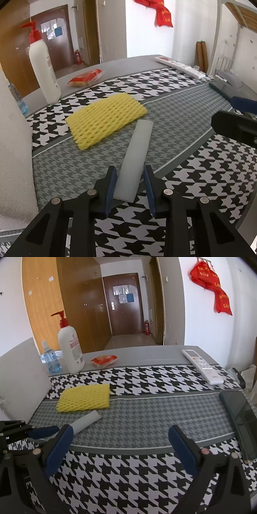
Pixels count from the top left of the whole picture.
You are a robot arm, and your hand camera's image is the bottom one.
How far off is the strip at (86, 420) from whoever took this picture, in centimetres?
19.1 cm or so.
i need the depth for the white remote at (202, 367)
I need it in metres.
Maybe 0.273 m.
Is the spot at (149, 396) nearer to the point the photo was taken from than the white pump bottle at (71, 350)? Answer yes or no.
Yes.
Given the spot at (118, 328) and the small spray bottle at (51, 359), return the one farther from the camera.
The spot at (118, 328) is the farther one.
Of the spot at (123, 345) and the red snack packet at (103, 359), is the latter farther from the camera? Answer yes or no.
No.
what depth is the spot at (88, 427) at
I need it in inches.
It's about 7.5 in away.
